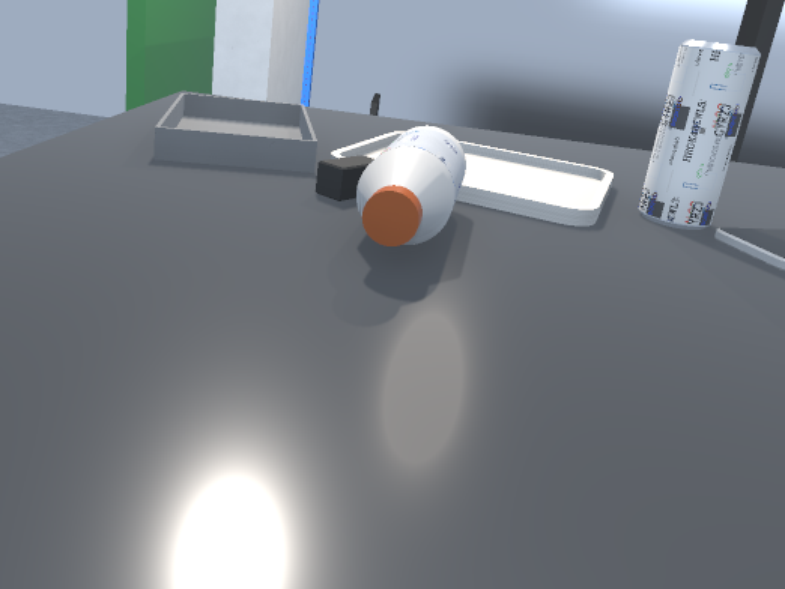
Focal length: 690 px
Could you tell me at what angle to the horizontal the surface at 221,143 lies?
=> 90 degrees
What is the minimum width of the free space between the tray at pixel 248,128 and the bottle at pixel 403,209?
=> 0.071 metres
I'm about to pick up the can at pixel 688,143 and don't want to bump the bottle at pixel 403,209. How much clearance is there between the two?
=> 0.151 metres
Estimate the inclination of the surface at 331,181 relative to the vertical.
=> 0 degrees
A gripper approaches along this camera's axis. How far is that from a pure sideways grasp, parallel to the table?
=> 23 degrees
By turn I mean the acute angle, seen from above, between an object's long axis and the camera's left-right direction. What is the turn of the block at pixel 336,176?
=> 53 degrees
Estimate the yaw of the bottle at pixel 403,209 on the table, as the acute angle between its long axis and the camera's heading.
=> 7 degrees
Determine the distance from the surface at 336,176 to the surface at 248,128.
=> 0.227 metres
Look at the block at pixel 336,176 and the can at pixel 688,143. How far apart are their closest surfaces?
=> 0.203 metres
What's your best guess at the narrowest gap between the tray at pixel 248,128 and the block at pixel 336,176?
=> 0.042 metres
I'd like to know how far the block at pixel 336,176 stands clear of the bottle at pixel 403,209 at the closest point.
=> 0.006 metres
